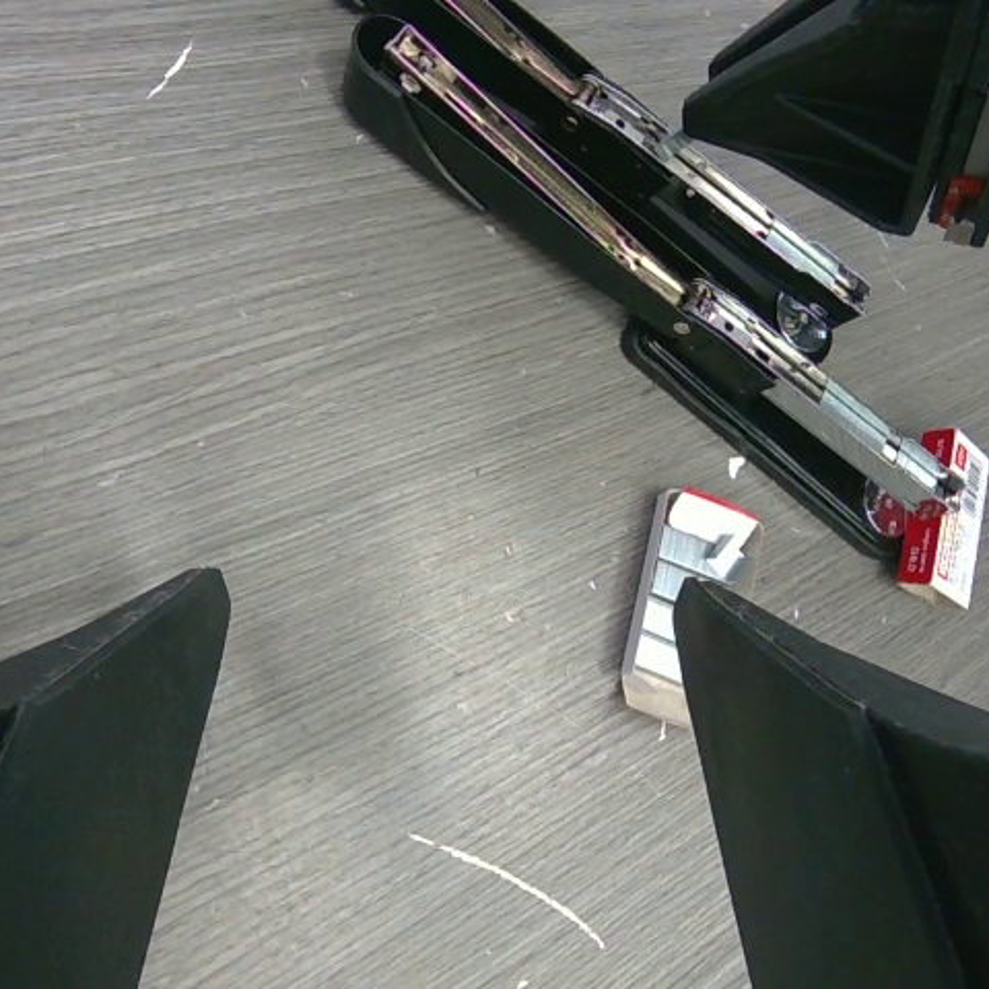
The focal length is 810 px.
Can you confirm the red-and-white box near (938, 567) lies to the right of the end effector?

yes

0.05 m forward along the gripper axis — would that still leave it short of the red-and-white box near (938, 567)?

yes

